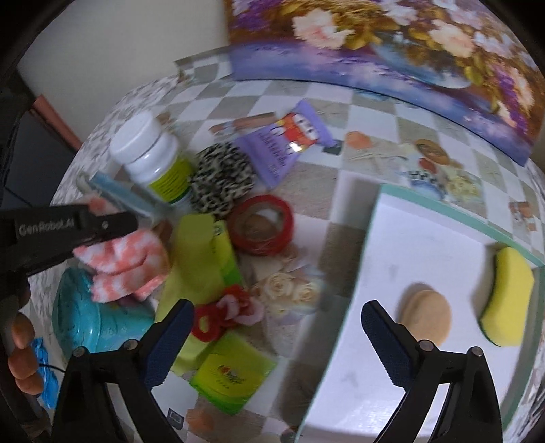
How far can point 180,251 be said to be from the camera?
168 mm

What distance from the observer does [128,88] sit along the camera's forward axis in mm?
429

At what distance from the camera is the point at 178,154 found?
167 mm

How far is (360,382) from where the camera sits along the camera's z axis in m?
0.130

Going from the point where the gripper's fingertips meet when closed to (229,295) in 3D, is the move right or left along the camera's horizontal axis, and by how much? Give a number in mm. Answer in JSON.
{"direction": "left", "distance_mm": 32}

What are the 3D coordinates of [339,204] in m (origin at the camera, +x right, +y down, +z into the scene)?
(0.058, -0.033, 0.186)

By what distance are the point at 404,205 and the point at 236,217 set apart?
0.153 metres

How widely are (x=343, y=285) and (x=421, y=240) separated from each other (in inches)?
3.39

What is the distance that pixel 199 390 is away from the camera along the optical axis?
0.126 metres

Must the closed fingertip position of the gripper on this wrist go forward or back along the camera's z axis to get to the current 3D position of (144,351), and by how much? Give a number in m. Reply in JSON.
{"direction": "back", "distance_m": 0.069}

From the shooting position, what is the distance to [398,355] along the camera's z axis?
0.065m

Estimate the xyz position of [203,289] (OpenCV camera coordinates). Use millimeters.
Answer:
(-53, 36, 144)

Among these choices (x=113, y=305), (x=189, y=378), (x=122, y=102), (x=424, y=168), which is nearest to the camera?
(x=113, y=305)

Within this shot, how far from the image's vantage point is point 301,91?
0.253 meters

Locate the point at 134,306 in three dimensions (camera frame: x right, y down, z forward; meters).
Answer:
(-0.132, 0.062, 0.156)

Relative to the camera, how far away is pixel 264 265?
17.8 centimetres

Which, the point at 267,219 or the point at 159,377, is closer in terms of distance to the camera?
the point at 159,377

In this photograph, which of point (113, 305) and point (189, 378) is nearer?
point (113, 305)

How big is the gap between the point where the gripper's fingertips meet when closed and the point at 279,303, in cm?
3.9

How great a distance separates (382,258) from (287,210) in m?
0.091

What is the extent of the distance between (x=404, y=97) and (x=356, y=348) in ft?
1.113

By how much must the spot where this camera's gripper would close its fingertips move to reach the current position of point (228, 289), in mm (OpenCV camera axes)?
(-34, -3, 9)

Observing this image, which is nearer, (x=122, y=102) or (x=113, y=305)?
(x=113, y=305)

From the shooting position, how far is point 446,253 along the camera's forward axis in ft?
0.493

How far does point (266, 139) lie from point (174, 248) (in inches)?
5.23

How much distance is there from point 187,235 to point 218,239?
0.031 m

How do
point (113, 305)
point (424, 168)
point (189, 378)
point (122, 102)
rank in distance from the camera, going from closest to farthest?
point (113, 305) → point (189, 378) → point (424, 168) → point (122, 102)
